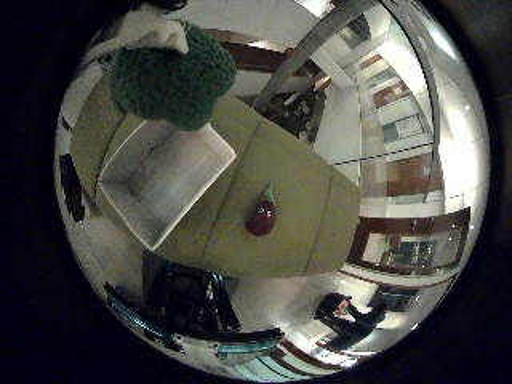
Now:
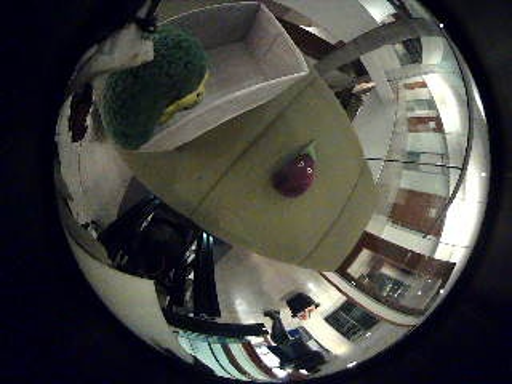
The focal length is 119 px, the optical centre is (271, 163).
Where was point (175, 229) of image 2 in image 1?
[191, 278]
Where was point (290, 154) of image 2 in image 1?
[253, 203]
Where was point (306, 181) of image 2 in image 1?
[270, 221]
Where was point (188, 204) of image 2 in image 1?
[194, 260]
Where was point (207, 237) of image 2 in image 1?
[217, 277]
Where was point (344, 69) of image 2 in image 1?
[300, 73]
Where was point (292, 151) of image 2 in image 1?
[253, 200]
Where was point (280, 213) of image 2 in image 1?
[264, 245]
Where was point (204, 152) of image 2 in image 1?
[191, 224]
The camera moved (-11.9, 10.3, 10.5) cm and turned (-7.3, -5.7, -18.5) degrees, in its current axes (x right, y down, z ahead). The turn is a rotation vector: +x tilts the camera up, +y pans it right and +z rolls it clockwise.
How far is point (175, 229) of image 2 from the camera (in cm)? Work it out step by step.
Match in image 1: (191, 278)
Lens distortion: too large to triangulate
Depth ~ 34.6 cm
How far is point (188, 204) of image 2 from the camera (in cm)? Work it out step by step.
Match in image 1: (194, 260)
Lens distortion: too large to triangulate
Depth ~ 28.2 cm
